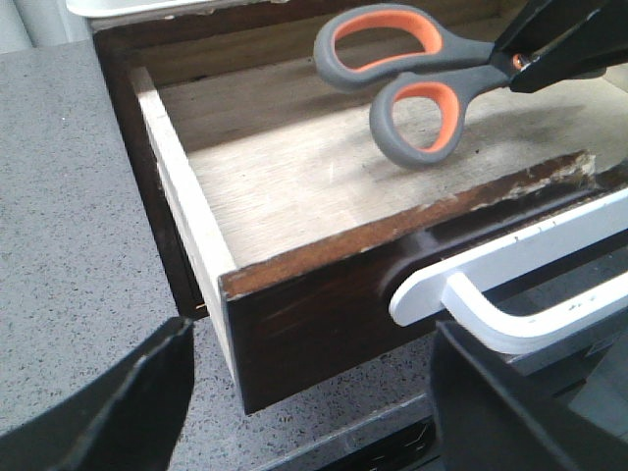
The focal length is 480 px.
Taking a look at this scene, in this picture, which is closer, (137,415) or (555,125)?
(137,415)

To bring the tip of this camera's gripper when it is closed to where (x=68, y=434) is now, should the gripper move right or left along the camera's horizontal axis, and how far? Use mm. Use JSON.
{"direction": "left", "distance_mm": 33}

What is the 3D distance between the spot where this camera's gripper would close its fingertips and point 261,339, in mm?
38

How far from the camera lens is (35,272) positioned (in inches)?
14.78

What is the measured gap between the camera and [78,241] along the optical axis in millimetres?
398

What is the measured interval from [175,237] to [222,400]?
0.11m

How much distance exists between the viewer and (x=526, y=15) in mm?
235

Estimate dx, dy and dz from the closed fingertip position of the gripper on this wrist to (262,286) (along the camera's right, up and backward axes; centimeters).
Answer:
(-1.4, 1.4, -1.7)

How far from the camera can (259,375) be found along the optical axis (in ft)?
0.54

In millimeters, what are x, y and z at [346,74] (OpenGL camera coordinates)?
(15, 64, -220)

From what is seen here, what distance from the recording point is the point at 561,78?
0.24 metres

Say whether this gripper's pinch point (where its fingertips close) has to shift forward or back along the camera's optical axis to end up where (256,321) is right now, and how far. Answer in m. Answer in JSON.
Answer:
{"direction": "forward", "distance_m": 0.026}

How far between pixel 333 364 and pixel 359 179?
0.12 meters

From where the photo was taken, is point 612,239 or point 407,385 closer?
point 612,239

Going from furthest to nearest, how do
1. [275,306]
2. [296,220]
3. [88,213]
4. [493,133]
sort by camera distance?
[88,213] > [493,133] > [296,220] > [275,306]

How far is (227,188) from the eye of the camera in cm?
25.9

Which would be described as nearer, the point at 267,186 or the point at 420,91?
the point at 420,91

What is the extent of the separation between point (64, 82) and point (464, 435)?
24.34 inches

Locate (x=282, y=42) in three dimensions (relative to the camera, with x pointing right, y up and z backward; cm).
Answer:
(-2.3, 12.3, -34.5)

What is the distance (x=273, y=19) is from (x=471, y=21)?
24.0 centimetres

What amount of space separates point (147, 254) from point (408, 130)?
0.23m

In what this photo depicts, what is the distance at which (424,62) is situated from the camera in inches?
9.17

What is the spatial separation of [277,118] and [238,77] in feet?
0.18

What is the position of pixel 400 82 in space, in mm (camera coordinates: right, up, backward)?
(39, 61, -221)

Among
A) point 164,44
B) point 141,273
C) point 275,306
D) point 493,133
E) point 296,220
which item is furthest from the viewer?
point 141,273

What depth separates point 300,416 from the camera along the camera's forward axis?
29.8cm

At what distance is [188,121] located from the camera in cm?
29.9
